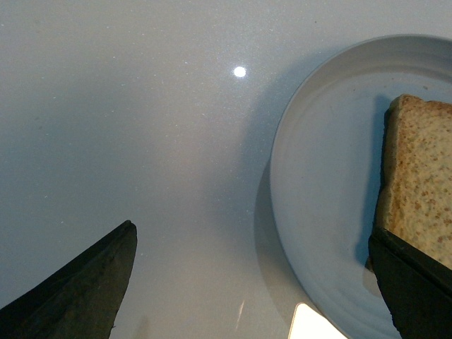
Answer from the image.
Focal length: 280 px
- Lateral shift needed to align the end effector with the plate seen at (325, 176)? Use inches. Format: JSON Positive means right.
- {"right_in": 2.2}
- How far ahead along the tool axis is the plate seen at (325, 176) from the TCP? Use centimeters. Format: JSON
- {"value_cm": 7.8}
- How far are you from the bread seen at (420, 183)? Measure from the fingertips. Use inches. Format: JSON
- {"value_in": 4.6}
